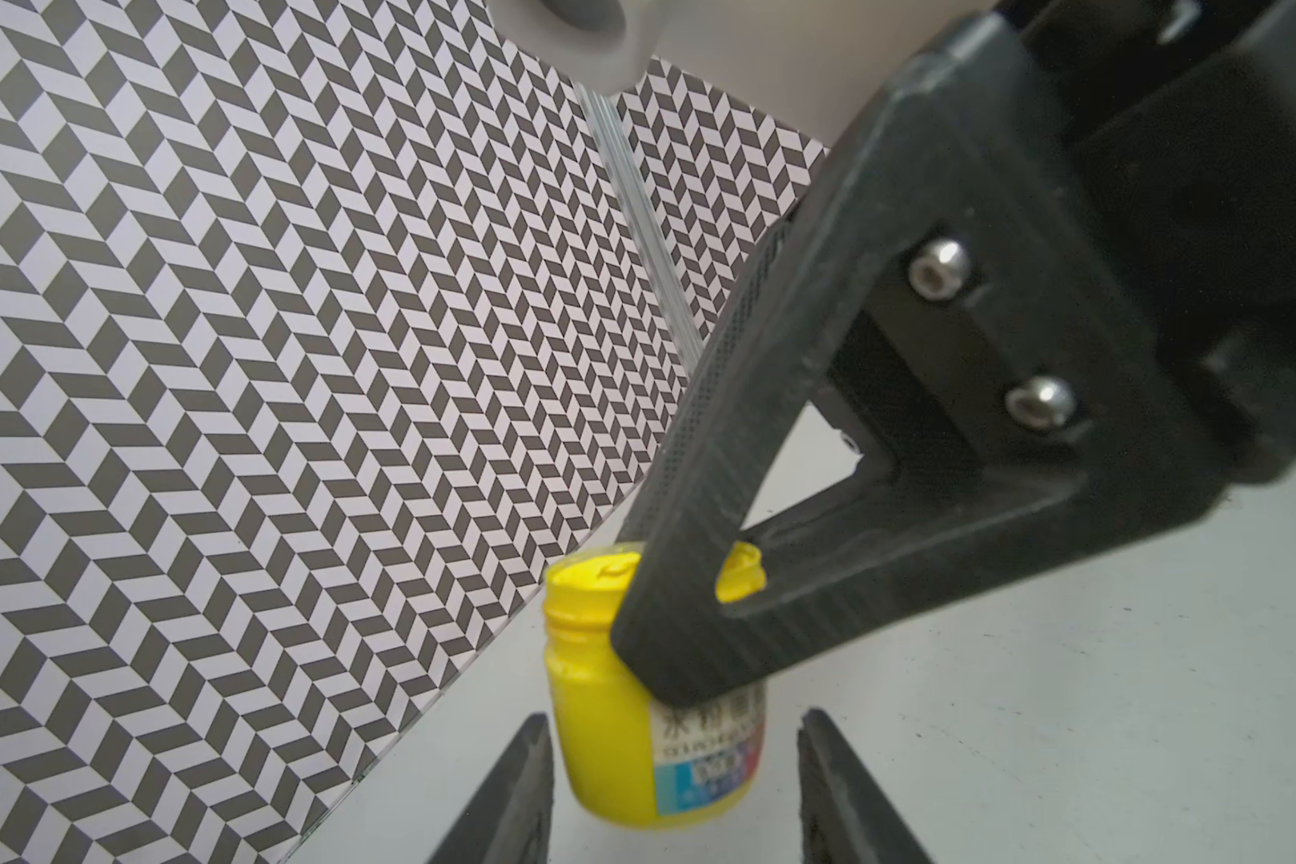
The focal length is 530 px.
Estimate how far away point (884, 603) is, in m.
0.08
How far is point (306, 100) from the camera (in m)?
0.49
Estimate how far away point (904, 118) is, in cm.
6.5
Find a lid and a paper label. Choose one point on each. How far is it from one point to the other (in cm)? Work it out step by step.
Lid: pixel (589, 578), depth ≈ 8.6 cm
Paper label: pixel (707, 741), depth ≈ 8.3 cm
Difference in the image plane ≈ 2.9 cm
Depth difference = 8.6 - 8.3 = 0.3 cm
Distance = √(difference in the image plane² + depth difference²) = √(2.9² + 0.3²) = 2.9 cm
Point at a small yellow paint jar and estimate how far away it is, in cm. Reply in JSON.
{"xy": [659, 765], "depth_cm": 8.3}
